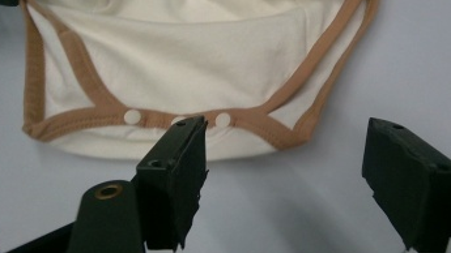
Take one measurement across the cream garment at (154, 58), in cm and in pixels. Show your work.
Real size ≈ 20.5 cm
Edge pixels: (26, 58), (347, 58)
Size in pixels = 347 - 26 = 321 px
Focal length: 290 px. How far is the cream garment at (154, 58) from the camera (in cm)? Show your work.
Distance from the camera = focal length × real size / size in pixels = 290 × 20.5 / 321 = 18.5 cm
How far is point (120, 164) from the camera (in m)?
0.158
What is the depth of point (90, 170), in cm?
15.9
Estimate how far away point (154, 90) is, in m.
0.171
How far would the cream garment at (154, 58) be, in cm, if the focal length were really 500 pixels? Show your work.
Distance from the camera = focal length × real size / size in pixels = 500 × 20.5 / 321 = 31.9 cm
